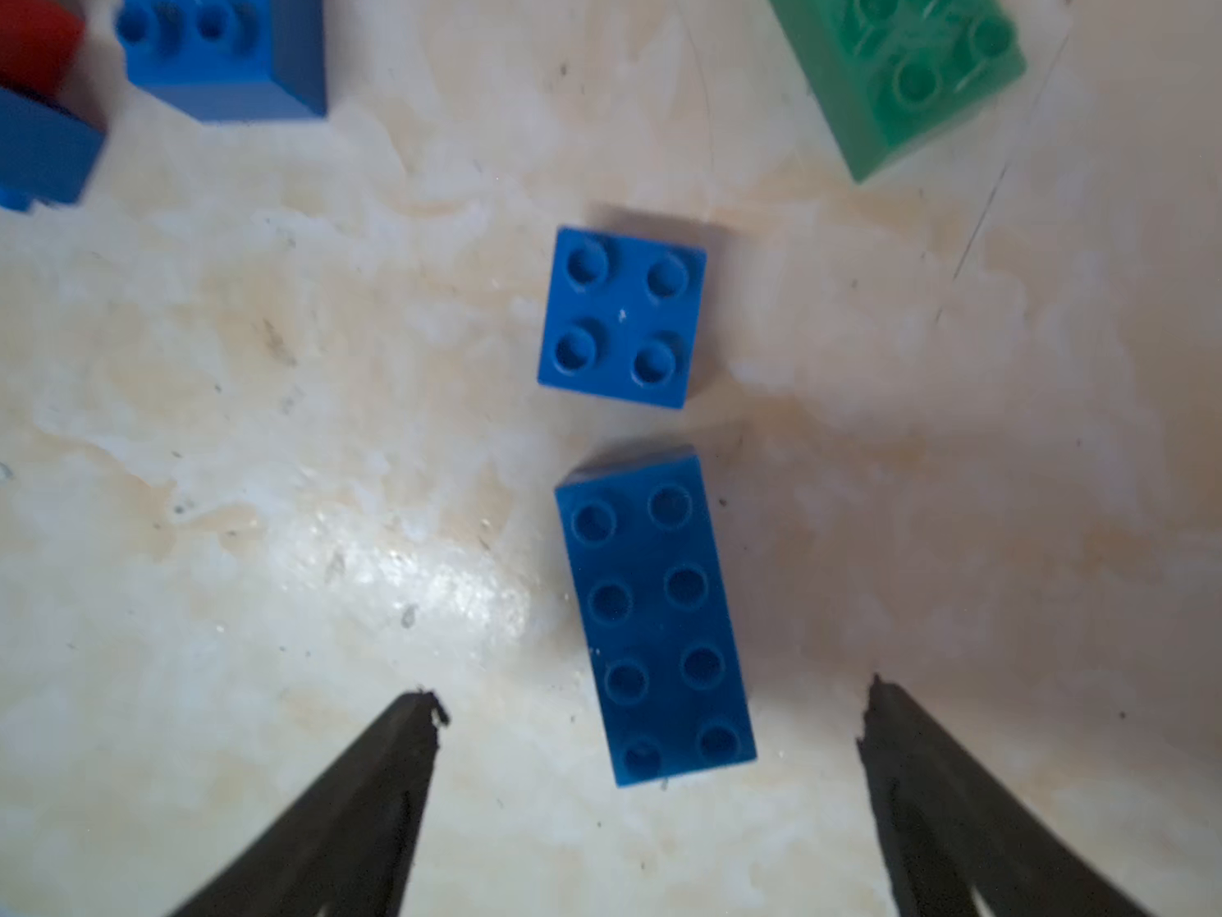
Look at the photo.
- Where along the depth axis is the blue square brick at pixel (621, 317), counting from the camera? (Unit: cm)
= 11.8
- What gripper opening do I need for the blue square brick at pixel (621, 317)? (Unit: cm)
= 3.2
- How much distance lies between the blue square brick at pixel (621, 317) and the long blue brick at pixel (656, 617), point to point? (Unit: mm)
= 61
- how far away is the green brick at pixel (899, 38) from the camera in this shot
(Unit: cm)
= 11.3
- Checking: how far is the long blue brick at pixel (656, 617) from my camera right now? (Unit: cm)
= 12.0
